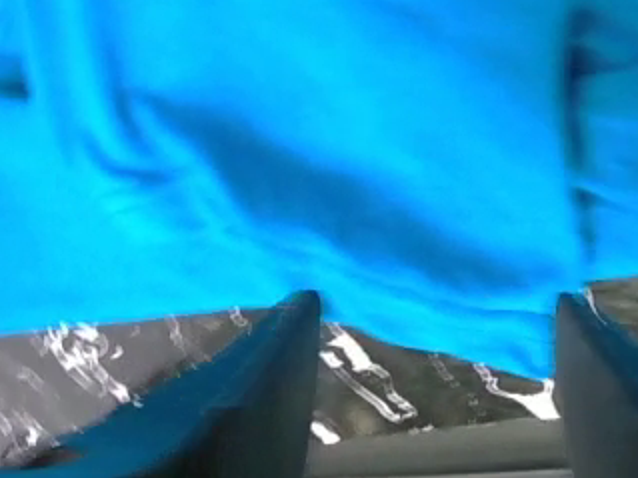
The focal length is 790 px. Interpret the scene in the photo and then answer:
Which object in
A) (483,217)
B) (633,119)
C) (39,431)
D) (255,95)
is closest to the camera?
(633,119)

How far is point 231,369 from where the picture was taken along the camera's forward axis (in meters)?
0.108

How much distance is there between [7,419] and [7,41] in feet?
1.023

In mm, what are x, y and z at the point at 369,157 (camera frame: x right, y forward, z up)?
(13, 200, 21)

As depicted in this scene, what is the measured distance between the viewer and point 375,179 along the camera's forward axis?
0.664ft

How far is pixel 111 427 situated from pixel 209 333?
0.228 m

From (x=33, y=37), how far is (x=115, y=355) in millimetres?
179

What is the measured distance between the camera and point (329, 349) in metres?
0.281

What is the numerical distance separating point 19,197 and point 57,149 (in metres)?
0.076

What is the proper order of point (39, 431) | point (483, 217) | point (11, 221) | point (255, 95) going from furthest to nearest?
point (39, 431) > point (11, 221) > point (255, 95) > point (483, 217)

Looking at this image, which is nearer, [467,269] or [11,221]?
[467,269]

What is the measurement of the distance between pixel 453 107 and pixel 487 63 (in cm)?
1.6

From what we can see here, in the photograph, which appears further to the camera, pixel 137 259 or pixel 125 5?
pixel 137 259

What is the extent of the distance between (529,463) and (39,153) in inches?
7.95

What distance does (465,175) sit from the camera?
0.186 metres

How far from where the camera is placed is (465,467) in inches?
11.20

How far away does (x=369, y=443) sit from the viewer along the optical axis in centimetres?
30.5

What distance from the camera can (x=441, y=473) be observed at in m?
0.294

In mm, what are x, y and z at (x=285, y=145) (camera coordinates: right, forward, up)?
(-8, 211, 25)

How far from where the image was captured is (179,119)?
225mm

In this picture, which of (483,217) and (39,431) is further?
(39,431)

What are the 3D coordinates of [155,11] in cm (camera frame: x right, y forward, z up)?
(-4.2, 21.0, 5.9)

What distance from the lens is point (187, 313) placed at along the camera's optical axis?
307 mm
